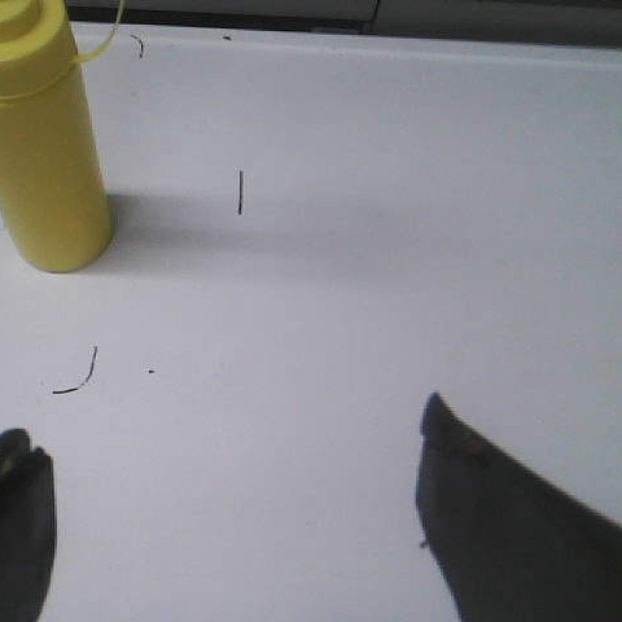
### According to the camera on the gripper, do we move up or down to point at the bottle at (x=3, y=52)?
up

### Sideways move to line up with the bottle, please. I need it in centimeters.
9.3 to the left

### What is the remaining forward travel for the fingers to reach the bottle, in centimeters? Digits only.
18.4

